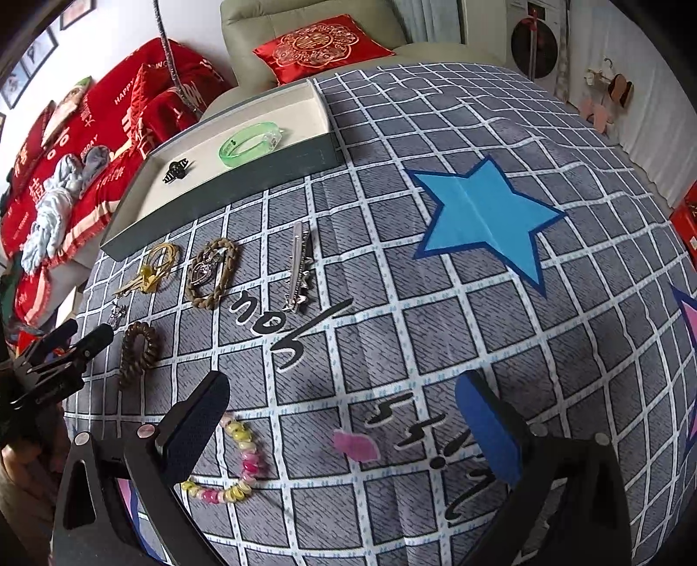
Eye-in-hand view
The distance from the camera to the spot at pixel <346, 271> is 165 mm.
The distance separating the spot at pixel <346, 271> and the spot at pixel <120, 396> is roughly 217 mm.
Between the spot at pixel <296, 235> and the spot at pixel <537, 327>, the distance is 162 mm.
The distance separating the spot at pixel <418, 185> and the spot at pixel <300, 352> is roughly 148 mm.
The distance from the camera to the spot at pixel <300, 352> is 147 mm.
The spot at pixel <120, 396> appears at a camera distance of 160 mm.
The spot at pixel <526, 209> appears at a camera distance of 158 mm.
